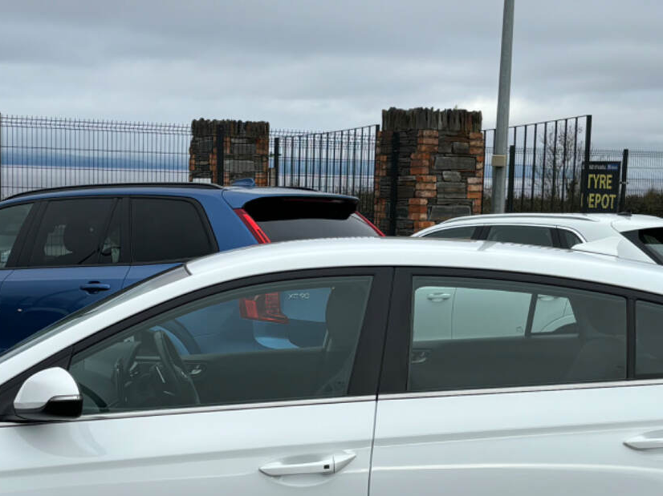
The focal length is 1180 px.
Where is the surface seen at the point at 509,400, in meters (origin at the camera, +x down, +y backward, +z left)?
(0.47, -3.65, -0.55)

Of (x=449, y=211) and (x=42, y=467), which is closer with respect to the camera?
(x=42, y=467)

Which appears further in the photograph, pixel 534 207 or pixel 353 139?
pixel 534 207

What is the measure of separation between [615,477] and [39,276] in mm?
5419

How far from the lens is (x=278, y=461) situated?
352cm

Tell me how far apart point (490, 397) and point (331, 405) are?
490 mm

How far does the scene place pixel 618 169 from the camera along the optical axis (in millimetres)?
21206

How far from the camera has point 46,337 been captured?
3.82 m

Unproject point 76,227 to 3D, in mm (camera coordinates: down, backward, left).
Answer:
(-138, -8195, 1772)

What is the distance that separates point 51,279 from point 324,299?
465 cm

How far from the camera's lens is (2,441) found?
11.7 ft

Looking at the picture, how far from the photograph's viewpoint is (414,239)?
4.27 meters

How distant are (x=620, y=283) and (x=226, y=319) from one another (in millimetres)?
1272

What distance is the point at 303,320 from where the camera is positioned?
3863mm

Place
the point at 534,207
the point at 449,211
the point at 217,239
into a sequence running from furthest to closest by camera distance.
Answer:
the point at 534,207, the point at 449,211, the point at 217,239

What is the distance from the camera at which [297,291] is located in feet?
12.7

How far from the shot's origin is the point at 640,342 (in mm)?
3772

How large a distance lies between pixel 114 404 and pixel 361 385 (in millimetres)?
778

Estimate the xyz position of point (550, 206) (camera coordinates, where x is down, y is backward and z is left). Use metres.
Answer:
(-0.72, -21.10, -3.85)

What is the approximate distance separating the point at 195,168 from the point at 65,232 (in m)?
7.47

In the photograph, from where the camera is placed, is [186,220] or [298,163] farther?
[298,163]

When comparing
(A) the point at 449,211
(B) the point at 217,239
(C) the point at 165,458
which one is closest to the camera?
(C) the point at 165,458

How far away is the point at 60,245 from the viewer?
8.22 metres
